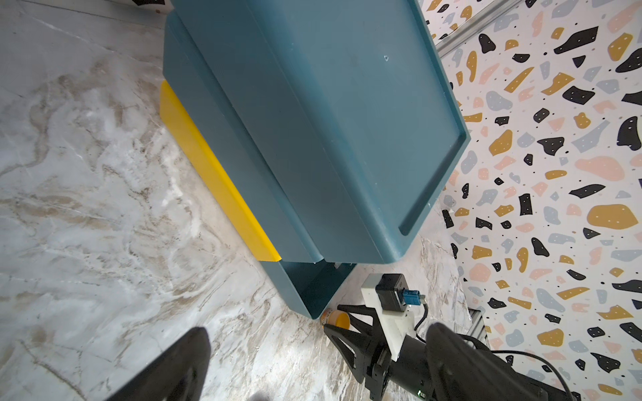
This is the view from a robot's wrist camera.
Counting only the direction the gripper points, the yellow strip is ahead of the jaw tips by 181 mm.
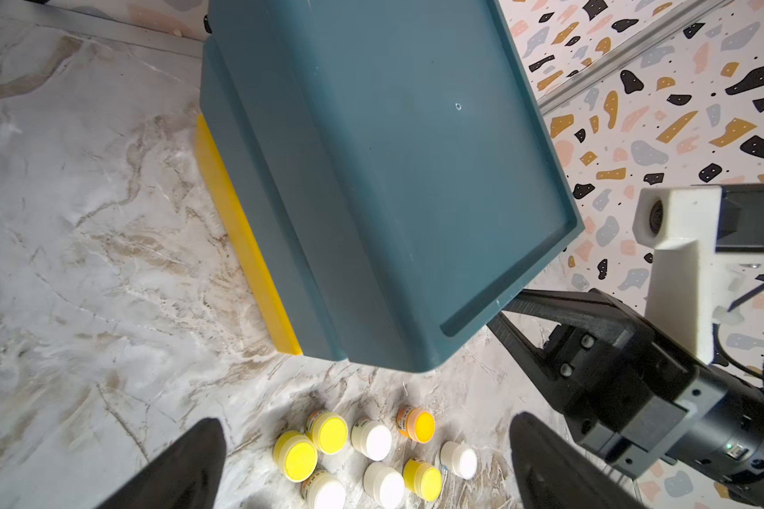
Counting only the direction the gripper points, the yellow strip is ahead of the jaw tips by 147 mm.
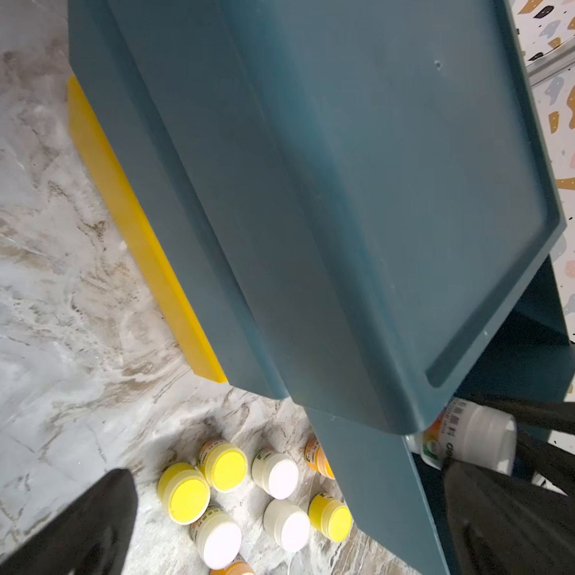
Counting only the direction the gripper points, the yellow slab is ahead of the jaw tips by 161 mm.
